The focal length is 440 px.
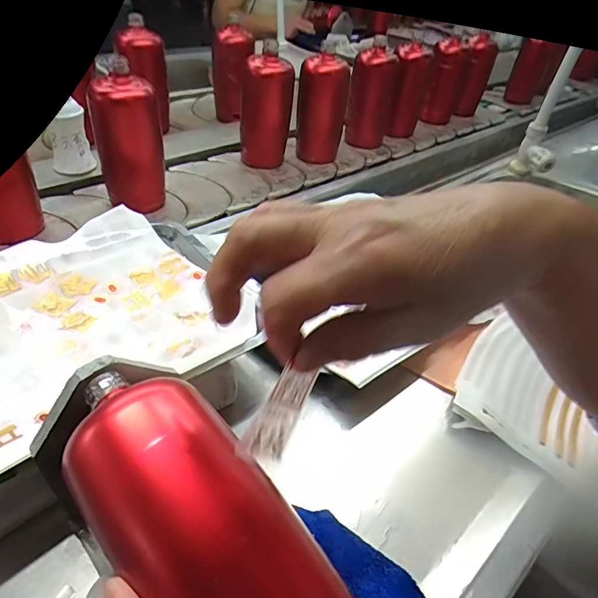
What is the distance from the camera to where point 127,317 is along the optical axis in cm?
41.8

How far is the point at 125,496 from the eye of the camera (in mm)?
215

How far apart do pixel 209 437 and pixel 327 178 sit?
597 millimetres

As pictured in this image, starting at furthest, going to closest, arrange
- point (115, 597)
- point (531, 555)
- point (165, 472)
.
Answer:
point (531, 555) → point (165, 472) → point (115, 597)

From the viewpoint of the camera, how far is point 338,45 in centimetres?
184.4

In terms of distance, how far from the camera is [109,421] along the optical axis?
0.769 feet

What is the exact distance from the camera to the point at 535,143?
87.7cm

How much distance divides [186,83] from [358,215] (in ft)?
5.56

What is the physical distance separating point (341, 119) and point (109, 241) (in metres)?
0.47

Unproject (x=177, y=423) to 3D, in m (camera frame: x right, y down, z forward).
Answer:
(-0.066, 0.068, 0.239)

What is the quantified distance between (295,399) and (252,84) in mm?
637

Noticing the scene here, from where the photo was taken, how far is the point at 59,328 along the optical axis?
1.328 ft

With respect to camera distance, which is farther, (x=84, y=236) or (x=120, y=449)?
(x=84, y=236)

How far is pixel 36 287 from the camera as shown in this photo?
0.45 metres

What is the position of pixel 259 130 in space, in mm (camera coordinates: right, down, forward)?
(-69, -290, 752)

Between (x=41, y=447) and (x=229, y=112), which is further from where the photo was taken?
(x=229, y=112)

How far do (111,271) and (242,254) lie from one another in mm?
338

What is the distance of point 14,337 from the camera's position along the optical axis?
0.39 metres

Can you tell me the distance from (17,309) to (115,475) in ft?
0.91

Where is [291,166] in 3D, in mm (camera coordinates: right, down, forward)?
(-13, -242, 804)

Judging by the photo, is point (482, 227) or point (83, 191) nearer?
point (482, 227)

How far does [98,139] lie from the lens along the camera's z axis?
0.57 m

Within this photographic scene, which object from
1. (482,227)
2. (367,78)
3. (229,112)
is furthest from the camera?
(229,112)
